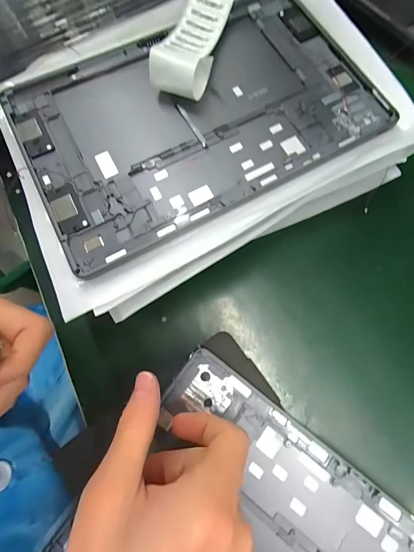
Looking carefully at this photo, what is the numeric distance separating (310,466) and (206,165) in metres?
0.225

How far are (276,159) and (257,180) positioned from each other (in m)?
0.022

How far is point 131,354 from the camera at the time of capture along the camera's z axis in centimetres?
28.6

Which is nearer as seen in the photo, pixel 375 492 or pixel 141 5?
pixel 375 492

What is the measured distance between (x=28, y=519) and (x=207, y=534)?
18.9cm

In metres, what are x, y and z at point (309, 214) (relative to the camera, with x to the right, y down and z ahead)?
(0.096, -0.058, 0.283)

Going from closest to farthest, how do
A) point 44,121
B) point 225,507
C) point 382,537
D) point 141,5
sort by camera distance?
point 225,507, point 382,537, point 44,121, point 141,5

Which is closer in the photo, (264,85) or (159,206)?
(159,206)

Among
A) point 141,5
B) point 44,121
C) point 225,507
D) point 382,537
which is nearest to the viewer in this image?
point 225,507

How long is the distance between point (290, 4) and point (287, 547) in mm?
417

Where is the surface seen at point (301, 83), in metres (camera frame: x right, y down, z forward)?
(0.074, -0.151, 0.234)

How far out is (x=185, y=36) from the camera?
0.239m

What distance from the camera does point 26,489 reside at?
0.254 meters

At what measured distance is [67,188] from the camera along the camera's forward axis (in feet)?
0.721

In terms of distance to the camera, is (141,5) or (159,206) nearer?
(159,206)

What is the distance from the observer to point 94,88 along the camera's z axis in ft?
0.812

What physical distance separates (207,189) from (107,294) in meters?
0.098

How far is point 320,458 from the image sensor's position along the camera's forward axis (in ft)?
0.710

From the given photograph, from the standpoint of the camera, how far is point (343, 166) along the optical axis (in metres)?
0.224

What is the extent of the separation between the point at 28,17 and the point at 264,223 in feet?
0.794

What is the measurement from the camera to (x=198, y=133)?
0.746ft

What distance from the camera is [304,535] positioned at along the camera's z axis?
205 mm

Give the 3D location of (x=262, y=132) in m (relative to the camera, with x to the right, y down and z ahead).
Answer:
(0.042, -0.109, 0.229)
